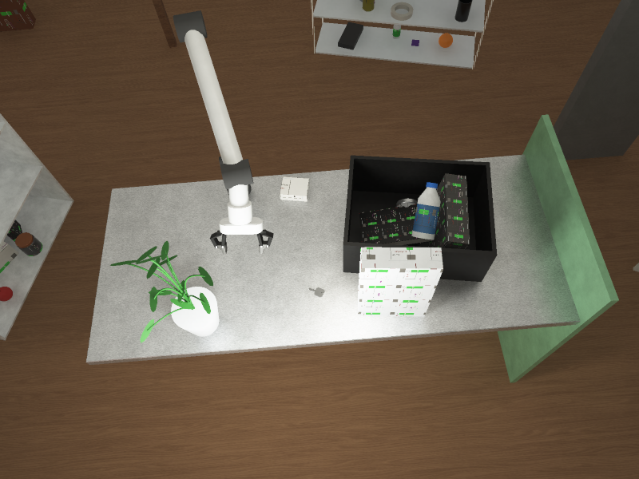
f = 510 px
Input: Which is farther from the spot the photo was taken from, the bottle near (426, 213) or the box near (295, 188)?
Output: the box
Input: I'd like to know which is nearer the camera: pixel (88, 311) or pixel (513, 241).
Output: pixel (513, 241)
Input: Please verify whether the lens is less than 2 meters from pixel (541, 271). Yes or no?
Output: yes
